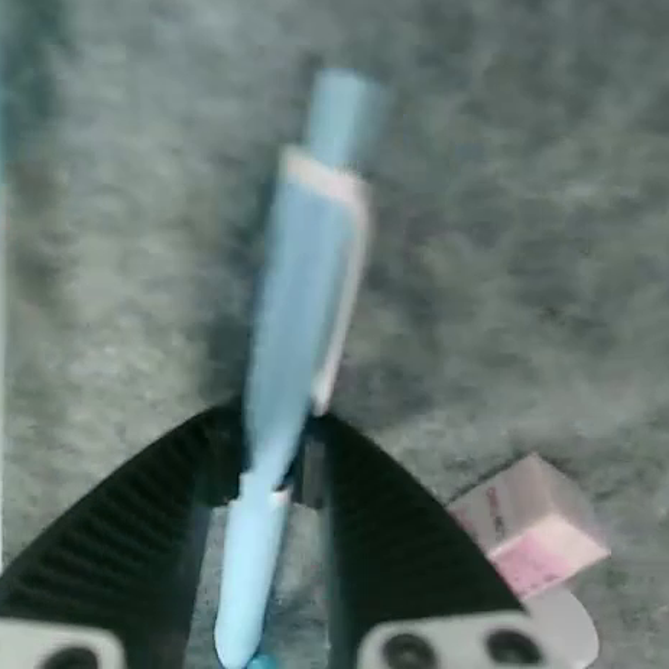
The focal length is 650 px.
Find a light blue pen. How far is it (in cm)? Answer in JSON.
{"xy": [302, 265], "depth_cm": 10.0}
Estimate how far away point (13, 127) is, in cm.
9.2
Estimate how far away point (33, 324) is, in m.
0.110
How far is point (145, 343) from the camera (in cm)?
11.2
